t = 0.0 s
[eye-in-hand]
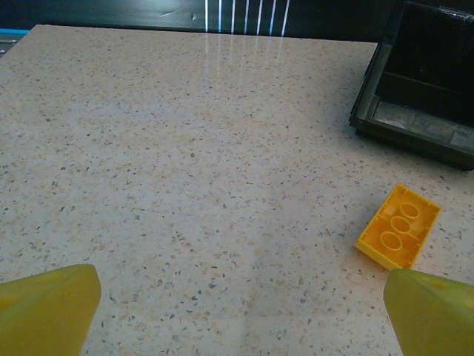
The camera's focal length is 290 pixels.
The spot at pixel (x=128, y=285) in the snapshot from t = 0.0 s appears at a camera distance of 165 mm.
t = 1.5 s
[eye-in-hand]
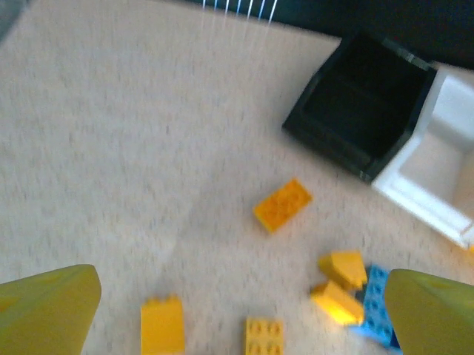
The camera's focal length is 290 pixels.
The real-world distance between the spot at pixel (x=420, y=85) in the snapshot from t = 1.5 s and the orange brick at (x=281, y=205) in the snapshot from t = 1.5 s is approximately 243 mm.
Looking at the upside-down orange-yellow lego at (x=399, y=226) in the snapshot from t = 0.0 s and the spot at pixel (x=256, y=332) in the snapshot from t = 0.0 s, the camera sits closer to the spot at pixel (x=256, y=332) in the snapshot from t = 0.0 s.
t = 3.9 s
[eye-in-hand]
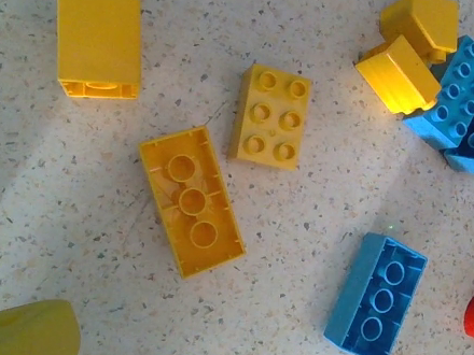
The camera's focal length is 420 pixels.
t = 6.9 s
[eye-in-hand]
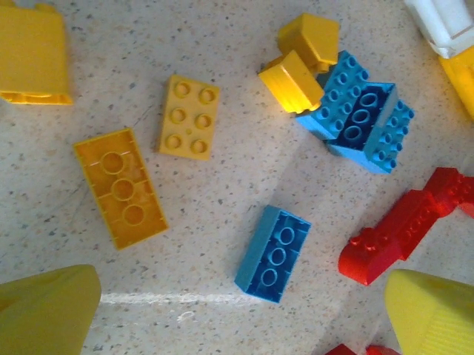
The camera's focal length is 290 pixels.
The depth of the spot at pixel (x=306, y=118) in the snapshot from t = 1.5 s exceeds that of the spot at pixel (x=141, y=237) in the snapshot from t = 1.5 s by 48 mm.
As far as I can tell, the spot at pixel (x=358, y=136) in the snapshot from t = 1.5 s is 380 mm from the camera.
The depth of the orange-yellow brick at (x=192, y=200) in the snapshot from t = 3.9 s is 197 mm.
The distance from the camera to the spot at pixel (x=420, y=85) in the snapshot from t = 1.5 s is 361 mm.
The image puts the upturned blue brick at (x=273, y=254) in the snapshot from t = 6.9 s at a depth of 213 mm.
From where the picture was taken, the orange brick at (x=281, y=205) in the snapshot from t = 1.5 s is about 300 mm away.
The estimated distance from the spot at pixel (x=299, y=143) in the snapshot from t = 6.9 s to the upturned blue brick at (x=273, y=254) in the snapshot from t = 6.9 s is 90 mm.
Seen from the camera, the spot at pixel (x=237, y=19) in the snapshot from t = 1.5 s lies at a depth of 458 mm.
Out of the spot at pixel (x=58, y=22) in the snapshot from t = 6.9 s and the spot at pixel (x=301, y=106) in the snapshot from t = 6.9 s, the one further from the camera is the spot at pixel (x=301, y=106) in the snapshot from t = 6.9 s.
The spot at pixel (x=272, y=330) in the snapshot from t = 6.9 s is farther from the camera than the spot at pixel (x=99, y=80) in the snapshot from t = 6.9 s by 64 mm.
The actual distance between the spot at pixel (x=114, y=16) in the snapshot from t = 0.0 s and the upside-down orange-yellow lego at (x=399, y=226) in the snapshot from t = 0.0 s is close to 428 mm.
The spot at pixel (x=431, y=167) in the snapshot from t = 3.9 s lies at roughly 254 mm from the camera.
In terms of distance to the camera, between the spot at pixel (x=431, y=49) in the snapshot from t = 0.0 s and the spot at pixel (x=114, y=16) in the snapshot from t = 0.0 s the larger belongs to the spot at pixel (x=114, y=16) in the snapshot from t = 0.0 s.
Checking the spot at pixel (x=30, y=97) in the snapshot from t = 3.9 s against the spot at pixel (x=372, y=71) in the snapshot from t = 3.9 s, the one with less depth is the spot at pixel (x=30, y=97) in the snapshot from t = 3.9 s.
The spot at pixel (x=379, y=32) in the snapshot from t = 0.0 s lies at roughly 429 mm from the camera.
